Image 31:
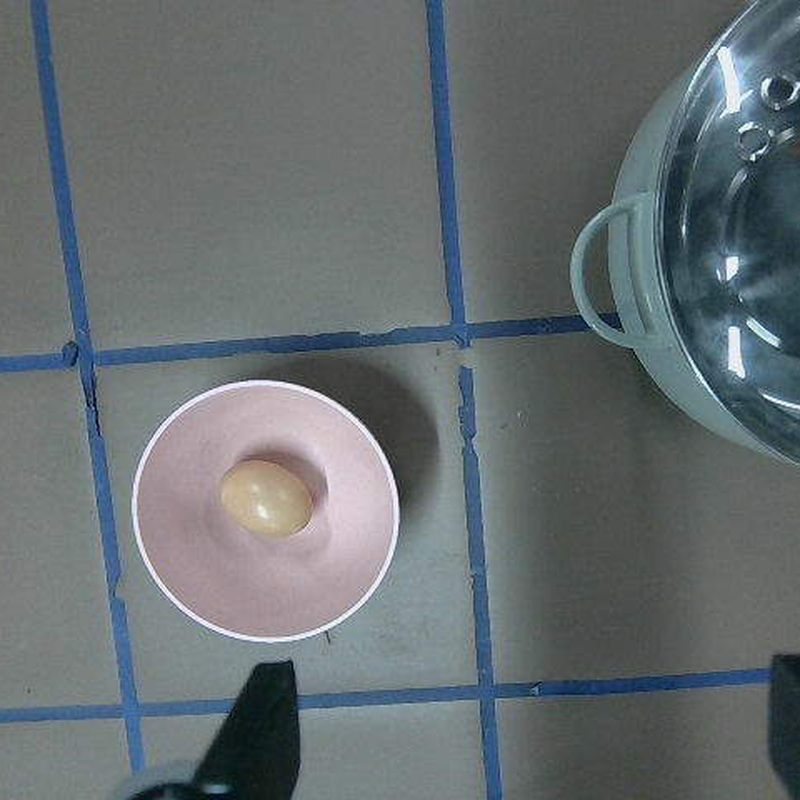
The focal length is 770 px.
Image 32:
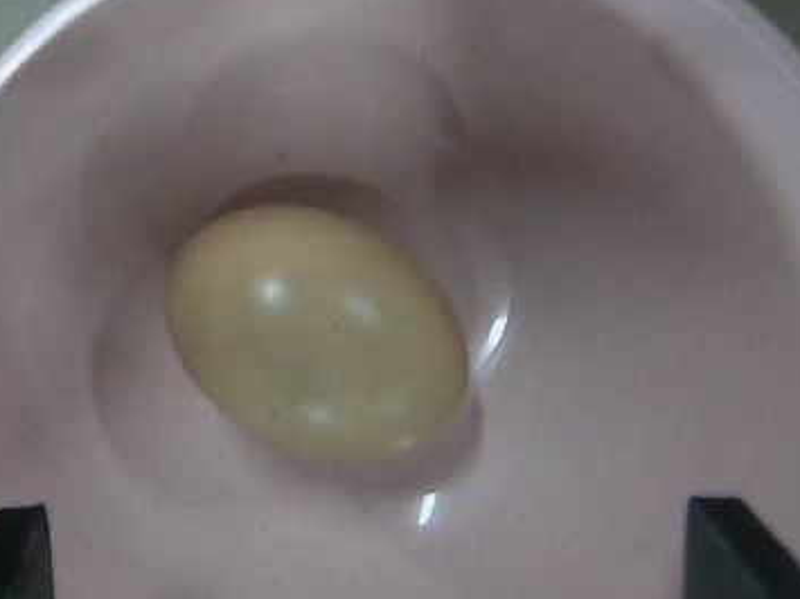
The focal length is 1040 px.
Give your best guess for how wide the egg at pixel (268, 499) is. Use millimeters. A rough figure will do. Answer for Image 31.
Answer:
about 55 millimeters
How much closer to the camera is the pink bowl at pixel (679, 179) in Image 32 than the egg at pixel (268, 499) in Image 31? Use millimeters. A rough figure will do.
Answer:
280 millimeters
